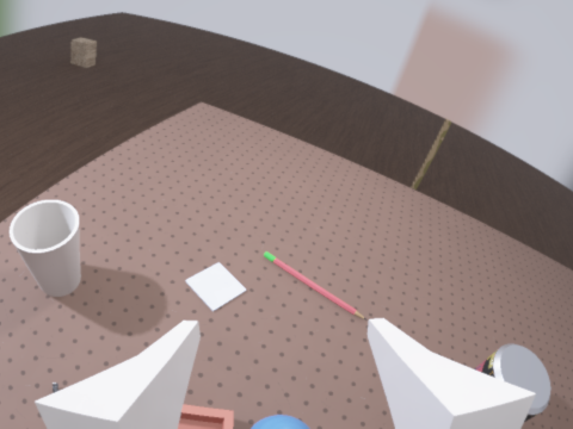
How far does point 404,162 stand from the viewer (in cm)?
249.7

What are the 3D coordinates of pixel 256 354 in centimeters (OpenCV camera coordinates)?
(-3.0, 13.5, 31.4)

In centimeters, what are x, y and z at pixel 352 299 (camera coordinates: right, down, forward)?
(7.9, 10.2, 40.0)

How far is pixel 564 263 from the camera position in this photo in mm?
2045

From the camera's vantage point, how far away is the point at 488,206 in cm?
236.3

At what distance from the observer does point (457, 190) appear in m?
2.413

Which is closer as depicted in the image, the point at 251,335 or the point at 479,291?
the point at 251,335

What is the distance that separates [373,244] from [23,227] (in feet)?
1.453

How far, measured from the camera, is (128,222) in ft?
1.314

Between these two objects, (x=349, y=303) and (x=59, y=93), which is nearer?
(x=349, y=303)

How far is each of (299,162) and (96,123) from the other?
1.756 meters

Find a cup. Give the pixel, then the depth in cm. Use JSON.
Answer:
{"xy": [44, 234], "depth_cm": 29.7}

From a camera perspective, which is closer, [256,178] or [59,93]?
[256,178]

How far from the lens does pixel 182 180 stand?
1.617ft

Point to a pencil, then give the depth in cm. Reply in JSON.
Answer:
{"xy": [313, 285], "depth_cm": 39.5}

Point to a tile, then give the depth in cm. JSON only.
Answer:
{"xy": [215, 286], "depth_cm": 36.2}

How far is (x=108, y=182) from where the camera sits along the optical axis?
1.459 ft

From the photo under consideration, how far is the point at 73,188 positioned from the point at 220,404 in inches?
13.53

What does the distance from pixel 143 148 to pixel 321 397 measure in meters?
0.456

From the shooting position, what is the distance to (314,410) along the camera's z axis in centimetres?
28.1
